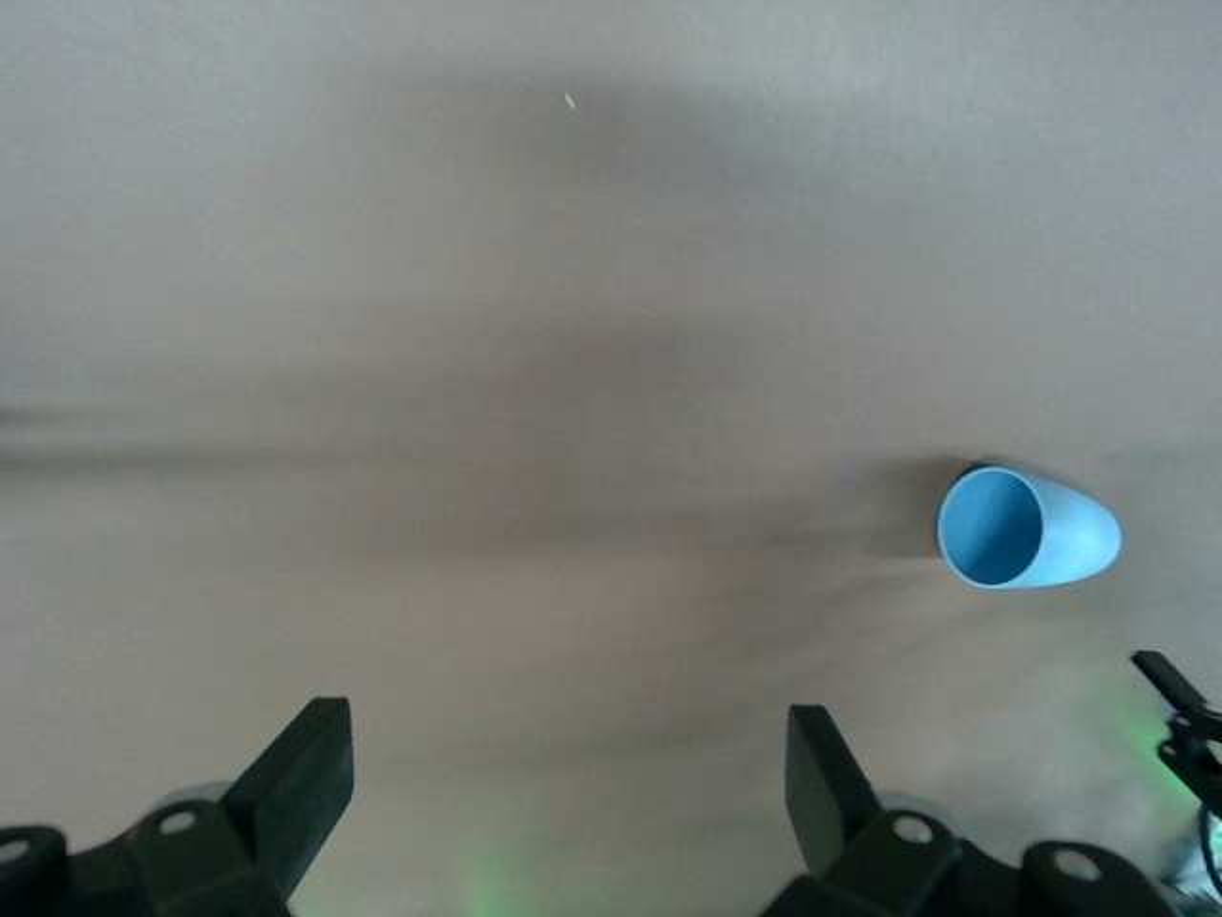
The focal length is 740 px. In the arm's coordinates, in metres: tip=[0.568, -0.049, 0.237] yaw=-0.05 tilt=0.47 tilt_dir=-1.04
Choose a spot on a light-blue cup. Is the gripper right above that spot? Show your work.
Light-blue cup: pixel (1016, 530)
Going straight down, the gripper lands at: (464, 376)
Gap right in the image: about 0.350 m
Gap up in the image: about -0.141 m
Image right, in the arm's axes = (cos(yaw), sin(yaw)) = (cos(-0.05), sin(-0.05)) = (0.999, -0.050)
Image up, in the arm's axes = (-sin(yaw), cos(yaw)) = (0.050, 0.999)
Move = gap right * image right + gap up * image up = 0.350 * (0.999, -0.050) + (-0.141) * (0.050, 0.999) = (0.343, -0.158) m
New position = tip + move = (0.568, -0.049) + (0.343, -0.158) = (0.911, -0.207) m
Length of the move = sqrt(0.343^2 + (-0.158)^2) = 0.378 m
Lined up (within 0.02 m)? 0.378 >= 0.02, so no
